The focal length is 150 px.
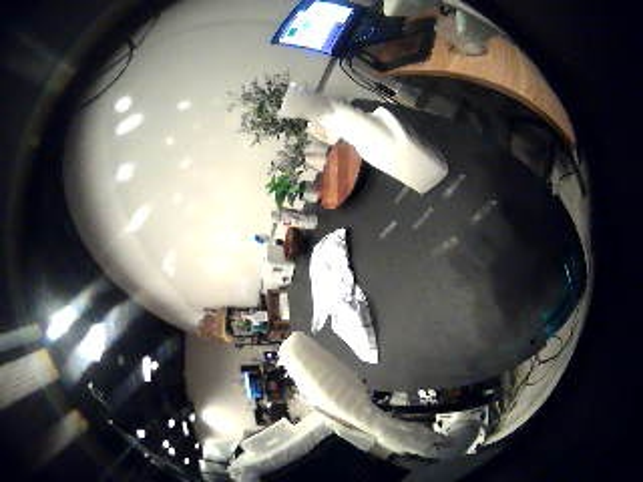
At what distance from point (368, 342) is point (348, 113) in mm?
379

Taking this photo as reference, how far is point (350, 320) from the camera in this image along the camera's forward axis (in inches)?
12.14

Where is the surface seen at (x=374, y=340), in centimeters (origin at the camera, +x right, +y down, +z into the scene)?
(11.4, 21.9, 27.0)

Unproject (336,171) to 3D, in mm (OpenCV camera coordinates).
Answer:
(55, -225, 496)

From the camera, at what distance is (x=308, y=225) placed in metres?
0.669

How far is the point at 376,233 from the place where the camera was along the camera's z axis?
1.085 feet

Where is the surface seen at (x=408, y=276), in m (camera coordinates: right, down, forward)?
(0.155, 0.069, 0.239)

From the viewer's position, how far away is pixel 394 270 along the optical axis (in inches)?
10.68

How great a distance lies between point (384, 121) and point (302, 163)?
464 millimetres

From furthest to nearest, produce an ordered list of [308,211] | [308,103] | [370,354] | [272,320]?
[272,320], [308,211], [370,354], [308,103]

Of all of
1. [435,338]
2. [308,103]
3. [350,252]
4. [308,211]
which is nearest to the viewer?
[308,103]

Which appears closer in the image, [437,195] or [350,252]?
[437,195]

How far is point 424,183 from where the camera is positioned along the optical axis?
19.6cm

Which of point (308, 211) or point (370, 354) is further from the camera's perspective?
point (308, 211)

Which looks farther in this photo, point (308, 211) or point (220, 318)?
point (220, 318)

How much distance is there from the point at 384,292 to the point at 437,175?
233 mm

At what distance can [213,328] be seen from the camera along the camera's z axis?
5.659ft

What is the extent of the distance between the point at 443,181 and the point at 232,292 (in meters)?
2.132

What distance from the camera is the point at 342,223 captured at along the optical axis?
475 millimetres

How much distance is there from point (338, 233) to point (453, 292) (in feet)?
1.035

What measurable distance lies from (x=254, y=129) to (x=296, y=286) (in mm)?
771

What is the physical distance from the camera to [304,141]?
0.468 meters

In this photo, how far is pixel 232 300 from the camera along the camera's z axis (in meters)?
1.835
